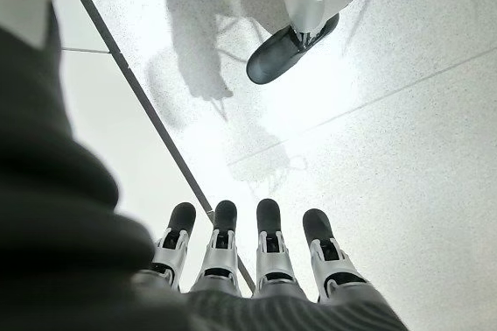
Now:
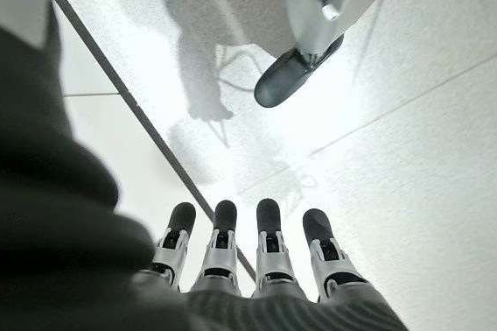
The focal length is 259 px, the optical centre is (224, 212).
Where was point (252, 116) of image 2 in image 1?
[242, 91]
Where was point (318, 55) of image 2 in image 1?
[311, 35]
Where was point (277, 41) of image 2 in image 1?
[274, 16]
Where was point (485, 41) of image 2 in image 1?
[471, 41]
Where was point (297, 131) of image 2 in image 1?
[284, 111]
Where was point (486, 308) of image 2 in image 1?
[439, 294]
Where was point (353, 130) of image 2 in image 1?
[337, 116]
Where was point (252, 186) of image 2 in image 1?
[236, 162]
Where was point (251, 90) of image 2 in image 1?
[245, 62]
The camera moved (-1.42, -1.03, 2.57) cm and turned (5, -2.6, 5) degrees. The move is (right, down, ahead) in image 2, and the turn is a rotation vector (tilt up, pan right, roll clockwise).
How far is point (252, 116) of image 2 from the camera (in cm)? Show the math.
Match in image 1: (242, 91)
Lens distortion: small
Corrected for the turn = (242, 91) rotated by (-5, 2.6, -5) degrees = (244, 116)
Disparity in x = 244 - 252 = -8 px, too small to triangulate
Estimated depth ≈ 54.1 cm
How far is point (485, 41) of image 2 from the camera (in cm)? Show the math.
Match in image 1: (471, 41)
Lens distortion: too large to triangulate
Estimated depth ≈ 43.9 cm
